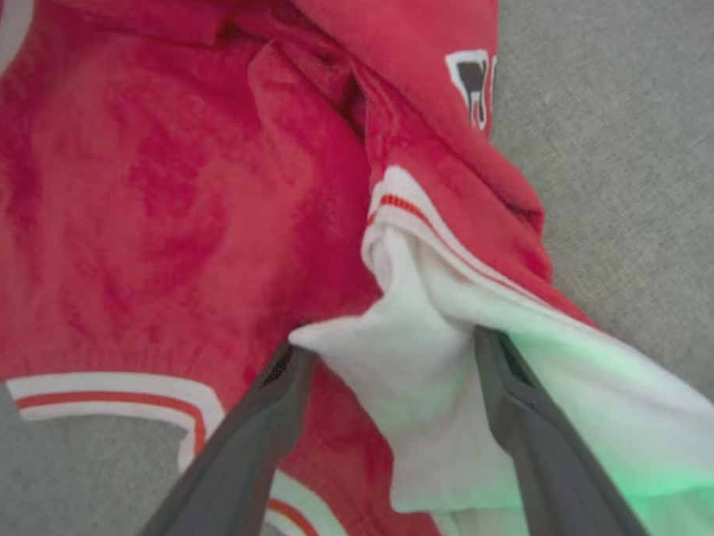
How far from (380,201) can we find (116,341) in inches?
3.70

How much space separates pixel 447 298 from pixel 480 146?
41 millimetres

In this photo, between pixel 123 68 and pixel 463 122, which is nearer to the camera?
pixel 463 122

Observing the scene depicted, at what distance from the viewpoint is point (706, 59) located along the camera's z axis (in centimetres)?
14.1

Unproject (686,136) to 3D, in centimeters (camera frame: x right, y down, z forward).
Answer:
(12.1, -4.9, 13.2)

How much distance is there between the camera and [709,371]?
0.116 meters

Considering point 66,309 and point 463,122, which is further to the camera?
point 66,309

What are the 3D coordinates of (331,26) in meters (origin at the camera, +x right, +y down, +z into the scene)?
(-0.006, -0.062, 0.099)

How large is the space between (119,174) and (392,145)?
0.092m

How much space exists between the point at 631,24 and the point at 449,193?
12.2cm

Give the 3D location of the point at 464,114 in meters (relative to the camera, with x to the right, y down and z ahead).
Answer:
(0.028, -0.040, 0.099)

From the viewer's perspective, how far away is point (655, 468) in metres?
0.088

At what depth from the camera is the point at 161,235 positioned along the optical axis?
0.127 metres

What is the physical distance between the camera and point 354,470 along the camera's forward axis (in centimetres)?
11.5

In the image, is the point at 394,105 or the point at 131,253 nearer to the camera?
the point at 394,105

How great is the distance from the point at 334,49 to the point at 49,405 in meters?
0.139

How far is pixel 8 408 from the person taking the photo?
5.21 inches

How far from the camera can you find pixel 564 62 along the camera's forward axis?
0.138m

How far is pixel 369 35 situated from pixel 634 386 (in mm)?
109

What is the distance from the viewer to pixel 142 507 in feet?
0.402

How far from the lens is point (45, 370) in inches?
4.97
